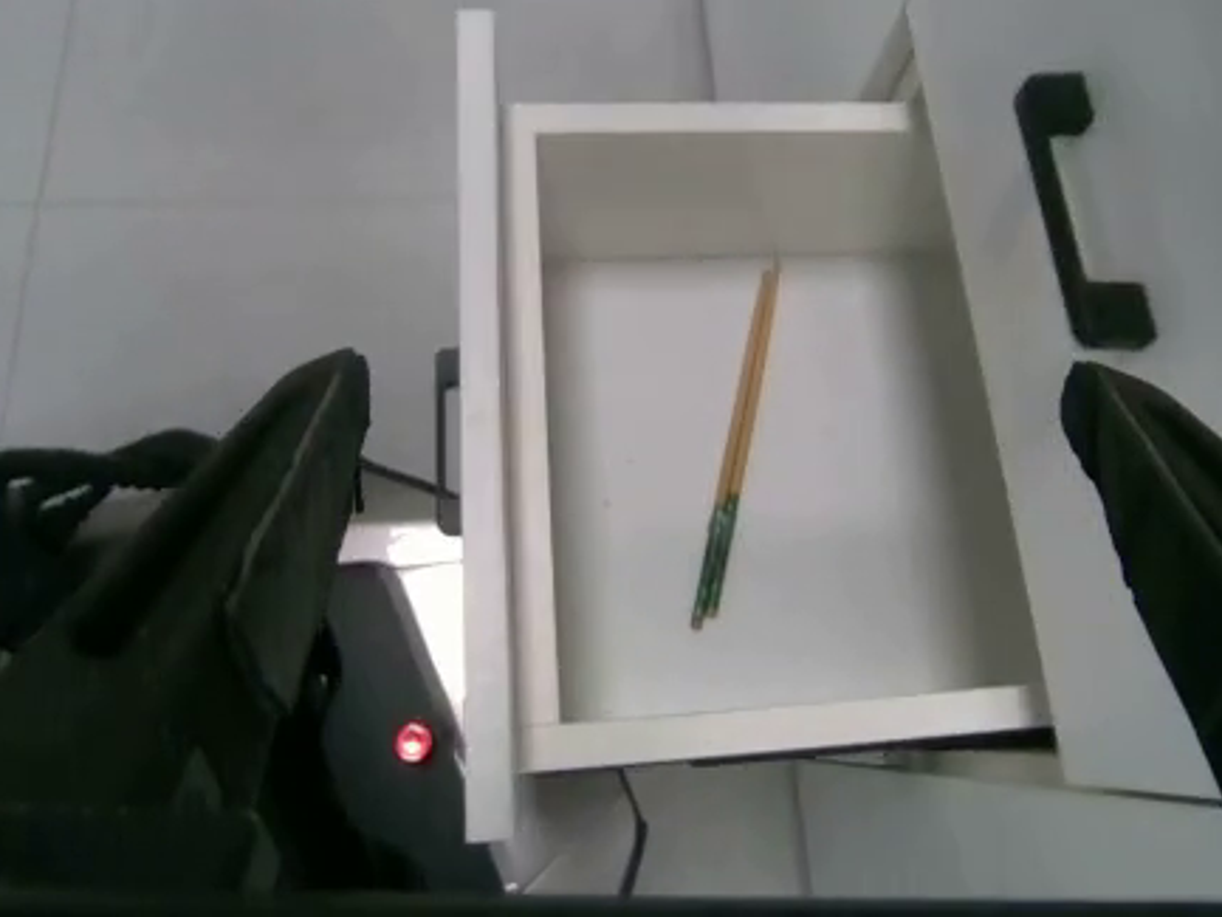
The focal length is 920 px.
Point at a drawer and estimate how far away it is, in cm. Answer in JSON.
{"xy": [636, 201], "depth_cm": 55.2}
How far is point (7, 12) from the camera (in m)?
1.085
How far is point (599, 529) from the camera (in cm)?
55.1
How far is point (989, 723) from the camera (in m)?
0.399
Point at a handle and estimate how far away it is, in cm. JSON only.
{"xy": [1056, 114], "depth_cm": 30.7}
